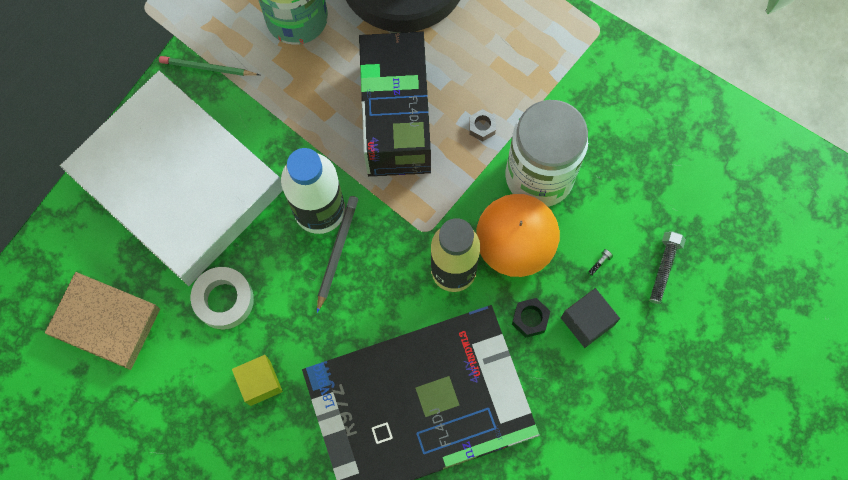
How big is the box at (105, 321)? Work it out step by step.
Real span ~ 8.9 cm
Opposite edges: (60, 302), (145, 338)
Span in the image = sqrt((145 - 60)**2 + (338 - 302)**2) = 92 px
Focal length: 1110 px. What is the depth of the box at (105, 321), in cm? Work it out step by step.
Distance = focal length * real span / span in the image = 1110 * 8.9 / 92 = 107.4 cm
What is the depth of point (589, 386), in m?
1.045
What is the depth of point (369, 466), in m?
1.012
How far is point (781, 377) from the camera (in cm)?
104.5
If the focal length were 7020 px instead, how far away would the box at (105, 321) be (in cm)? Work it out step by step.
Distance = focal length * real span / span in the image = 7020 * 8.9 / 92 = 679.1 cm
